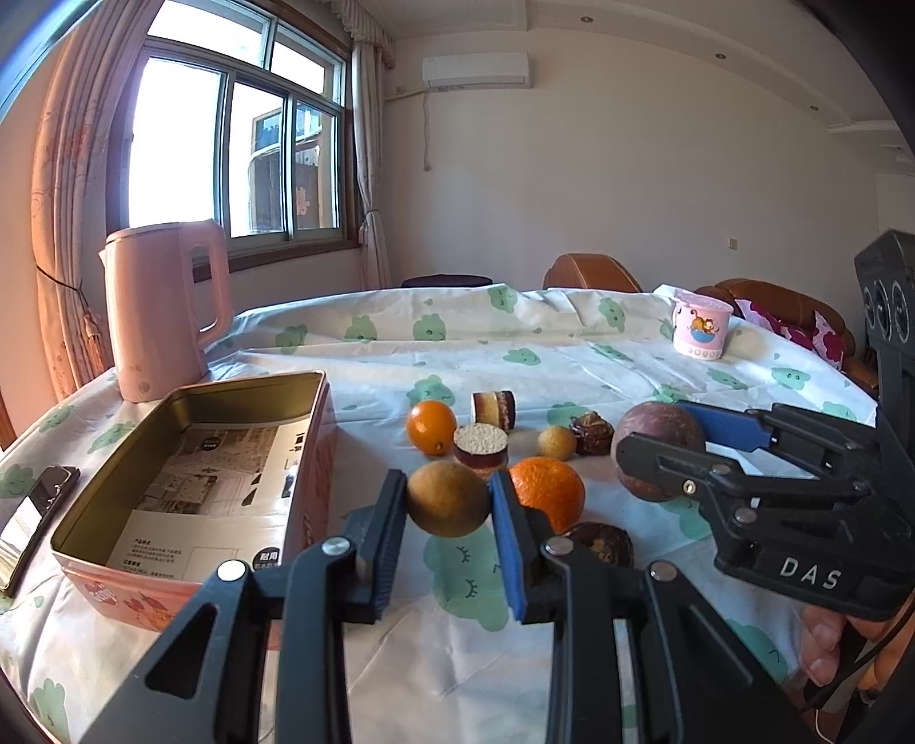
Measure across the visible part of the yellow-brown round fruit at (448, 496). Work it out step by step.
Real size ≈ 2.5 cm
Opposite edges: (448, 461), (448, 537)
Size in the image = 537 - 461 = 76 px
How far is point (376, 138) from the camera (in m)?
1.907
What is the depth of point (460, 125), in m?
2.035
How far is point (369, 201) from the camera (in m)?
2.086
